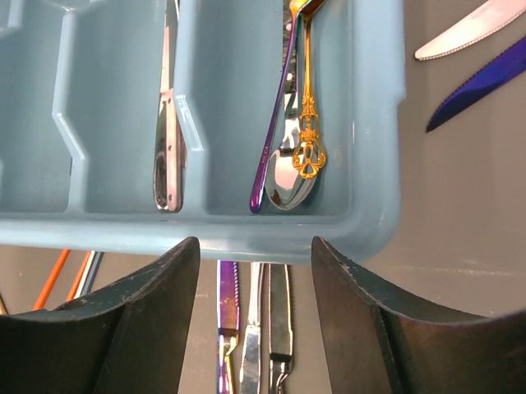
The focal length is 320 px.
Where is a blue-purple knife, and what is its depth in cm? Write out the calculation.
Location: (508, 65)
Endpoints: (471, 77), (485, 95)
Size in the image = √((485 - 471)² + (95 - 77)²) = 23 px
Real size ≈ 1.7 cm
Distance from the camera = focal length · real size / size in the image = 320 · 1.7 / 23 = 23.7 cm
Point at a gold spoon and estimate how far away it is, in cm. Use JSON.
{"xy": [315, 156], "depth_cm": 24.3}
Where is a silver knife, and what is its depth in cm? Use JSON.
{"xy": [494, 14], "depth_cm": 22.8}
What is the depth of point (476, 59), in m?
0.23
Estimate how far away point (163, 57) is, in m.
0.32
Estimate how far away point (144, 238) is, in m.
0.20
